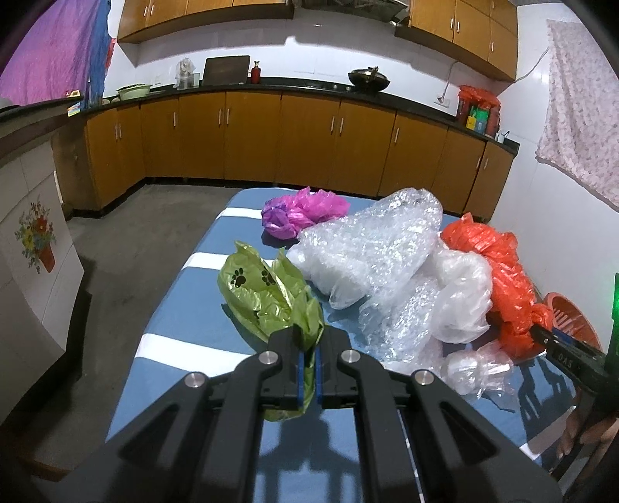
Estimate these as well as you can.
**Who's farther from the camera here, the spot at pixel <491, 290> or the spot at pixel <407, 397>?
1) the spot at pixel <407, 397> 2) the spot at pixel <491, 290>**
2

**Can you tell me which is farther away, the spot at pixel <269, 289> or the spot at pixel <211, 138>?
1) the spot at pixel <211, 138> 2) the spot at pixel <269, 289>**
1

**Which object lies further away from the lens, the spot at pixel <325, 133> or the spot at pixel <368, 387>?
1) the spot at pixel <368, 387> 2) the spot at pixel <325, 133>**
2

**is the camera less than 30 in away from the spot at pixel <414, 182>
1) No 2) Yes**
1

